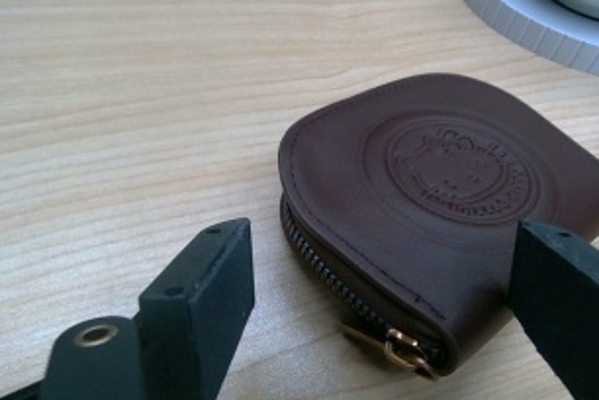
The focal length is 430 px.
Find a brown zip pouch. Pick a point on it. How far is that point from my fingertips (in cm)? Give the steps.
Where the fingertips would meet: pixel (379, 252), depth ≈ 11.4 cm
Brown zip pouch: pixel (423, 161), depth ≈ 13.5 cm
Forward = object depth − fingertip depth = 13.5 − 11.4 = 2.1 cm
Right of the fingertips ≈ 1.6 cm
Down from the fingertips ≈ -2.7 cm
Straight-line distance = √(forward² + right² + down²) = √(2.1² + 1.6² + (-2.7)²) = 3.8 cm
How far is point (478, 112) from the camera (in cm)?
15.6
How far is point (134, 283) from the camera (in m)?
0.128
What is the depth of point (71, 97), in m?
0.170
